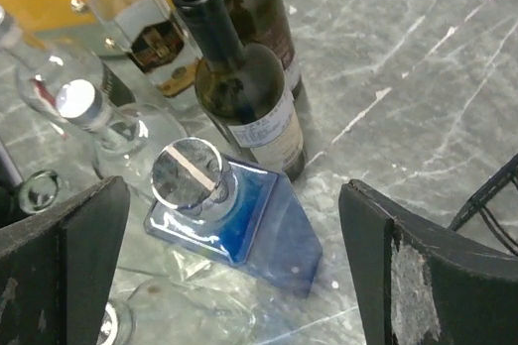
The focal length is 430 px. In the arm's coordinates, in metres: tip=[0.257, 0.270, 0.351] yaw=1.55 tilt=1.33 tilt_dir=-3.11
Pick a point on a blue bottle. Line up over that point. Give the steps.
Blue bottle: pixel (225, 210)
Where the gripper would land: (316, 290)
Error right in the image ≈ -0.019 m
Error up in the image ≈ 0.009 m
Image right, in the arm's axes = (cos(yaw), sin(yaw)) = (cos(1.55), sin(1.55)) = (0.021, 1.000)
Image up, in the arm's axes = (-sin(yaw), cos(yaw)) = (-1.000, 0.021)
Move = error right × image right + error up × image up = -0.019 × (0.021, 1.000) + 0.009 × (-1.000, 0.021) = (-0.009, -0.019) m
Goal = tip + move = (0.257, 0.270) + (-0.009, -0.019) = (0.248, 0.251) m
Distance to move = √((-0.009)² + (-0.019)²) = 0.021 m
Lined up to begin with (within 0.02 m)? 0.021 ≥ 0.02, so no
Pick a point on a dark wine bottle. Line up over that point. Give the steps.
Dark wine bottle: pixel (243, 93)
Where the gripper would land: (316, 290)
Error right in the image ≈ -0.030 m
Error up in the image ≈ 0.123 m
Image right, in the arm's axes = (cos(yaw), sin(yaw)) = (cos(1.55), sin(1.55)) = (0.021, 1.000)
Image up, in the arm's axes = (-sin(yaw), cos(yaw)) = (-1.000, 0.021)
Move = error right × image right + error up × image up = -0.030 × (0.021, 1.000) + 0.123 × (-1.000, 0.021) = (-0.124, -0.027) m
Goal = tip + move = (0.257, 0.270) + (-0.124, -0.027) = (0.133, 0.243) m
Distance to move = √((-0.124)² + (-0.027)²) = 0.127 m
Lined up to begin with (within 0.02 m)? 0.127 ≥ 0.02, so no
